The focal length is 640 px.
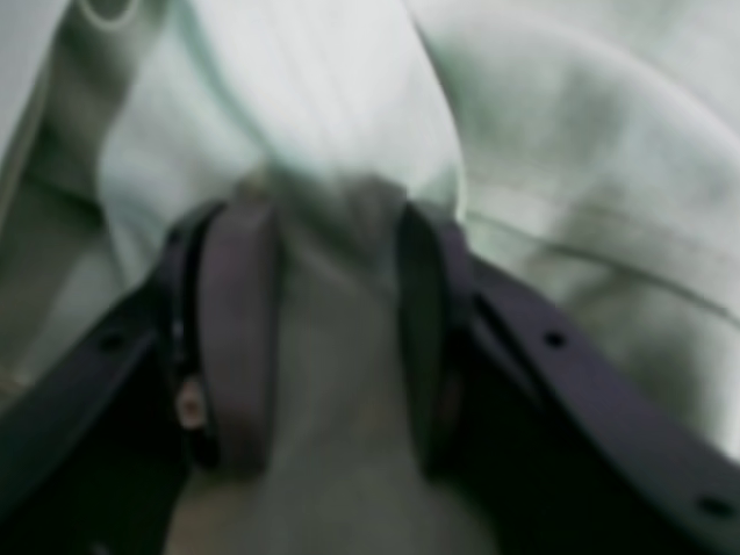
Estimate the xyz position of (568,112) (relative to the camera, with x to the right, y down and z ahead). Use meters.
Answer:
(0.044, -0.037, 0.147)

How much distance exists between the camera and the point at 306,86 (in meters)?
0.14

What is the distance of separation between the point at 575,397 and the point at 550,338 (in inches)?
0.67

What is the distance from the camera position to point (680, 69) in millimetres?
152

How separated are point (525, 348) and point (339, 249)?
0.06 m

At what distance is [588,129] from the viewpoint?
147mm

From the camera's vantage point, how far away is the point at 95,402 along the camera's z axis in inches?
3.56

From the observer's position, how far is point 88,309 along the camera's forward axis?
144 mm

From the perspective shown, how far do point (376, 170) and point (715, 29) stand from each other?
0.09 metres

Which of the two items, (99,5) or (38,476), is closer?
(38,476)

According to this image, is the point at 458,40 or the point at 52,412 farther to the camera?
the point at 458,40

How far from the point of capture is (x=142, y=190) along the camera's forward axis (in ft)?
0.45

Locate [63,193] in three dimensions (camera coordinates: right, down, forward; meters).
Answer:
(-0.073, -0.020, 0.146)

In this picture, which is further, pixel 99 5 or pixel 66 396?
pixel 99 5

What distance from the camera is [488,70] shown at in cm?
14.7

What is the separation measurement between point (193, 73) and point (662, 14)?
10.9cm

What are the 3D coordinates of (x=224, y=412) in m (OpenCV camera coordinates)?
(-0.028, 0.025, 0.118)

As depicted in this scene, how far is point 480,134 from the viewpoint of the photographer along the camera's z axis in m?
0.15

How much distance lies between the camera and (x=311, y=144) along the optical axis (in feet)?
0.46

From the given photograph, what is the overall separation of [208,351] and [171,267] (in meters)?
0.02
